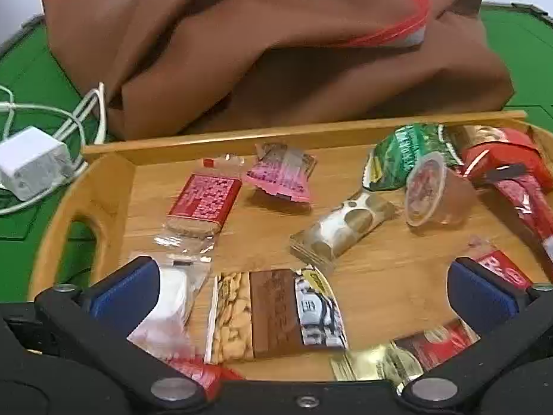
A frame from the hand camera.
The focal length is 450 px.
**In the camera's image, would moving the green pea packet @ [404, 152] straight to the right head it toward the peanut packet @ [270, 312]?**
no

**Which side of the jelly cup, right or left in the camera view, faces away from the peanut packet @ [270, 312]?**
right

